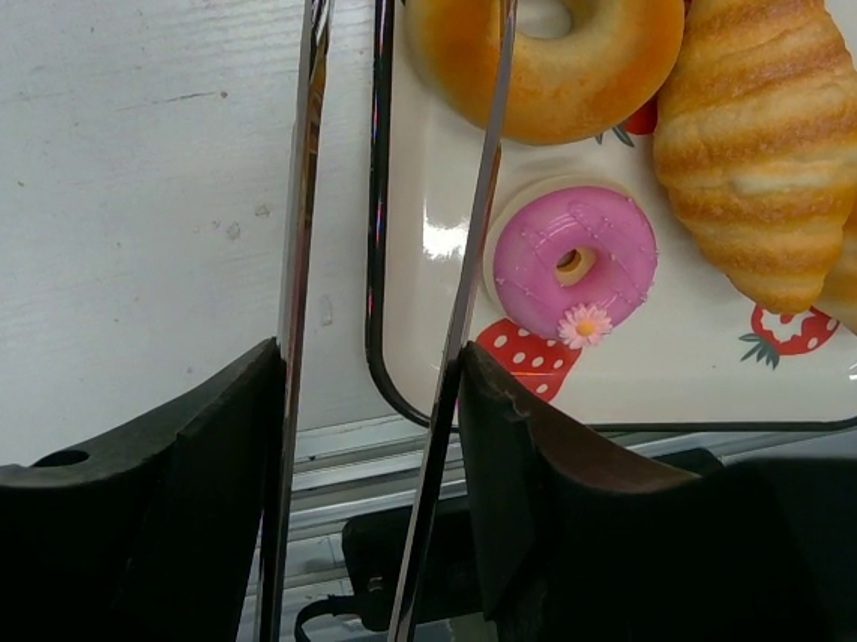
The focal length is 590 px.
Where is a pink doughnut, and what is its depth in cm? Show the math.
Position in the image: (577, 248)
Endpoints: (491, 277), (655, 243)
Span in the image = √((655 - 491)² + (277 - 243)²) = 167 px
Real span ≈ 6.4 cm
Distance = focal length × real span / span in the image = 590 × 6.4 / 167 = 22.6 cm
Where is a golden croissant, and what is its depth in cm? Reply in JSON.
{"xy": [763, 110], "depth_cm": 19.6}
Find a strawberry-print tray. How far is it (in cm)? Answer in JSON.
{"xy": [700, 360], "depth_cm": 28.1}
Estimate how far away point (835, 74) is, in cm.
19.4
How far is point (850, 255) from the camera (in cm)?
23.3
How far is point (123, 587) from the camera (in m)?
0.063
